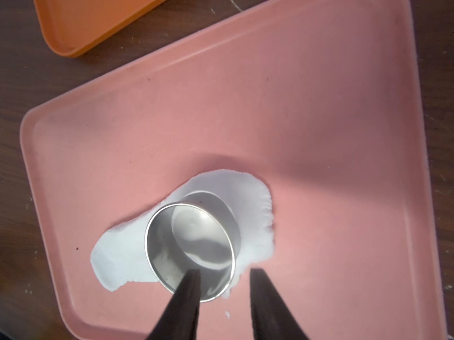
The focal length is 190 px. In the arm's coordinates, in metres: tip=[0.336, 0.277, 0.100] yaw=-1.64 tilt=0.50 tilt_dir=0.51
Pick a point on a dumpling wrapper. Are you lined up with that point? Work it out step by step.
Dumpling wrapper: pixel (254, 212)
Spot straight below the gripper: (237, 226)
Gap right in the image ≈ 0.014 m
Gap up in the image ≈ 0.013 m
Image right, in the arm's axes = (cos(yaw), sin(yaw)) = (cos(-1.64), sin(-1.64)) = (-0.069, -0.998)
Image up, in the arm's axes = (-sin(yaw), cos(yaw)) = (0.998, -0.069)
Move = gap right · image right + gap up · image up = 0.014 · (-0.069, -0.998) + 0.013 · (0.998, -0.069) = (0.012, -0.015) m
New position = tip + move = (0.336, 0.277) + (0.012, -0.015) = (0.348, 0.262) m
Length of the move = √(0.012² + (-0.015)²) = 0.019 m
Lined up (within 0.02 m)? 0.019 < 0.02, so yes
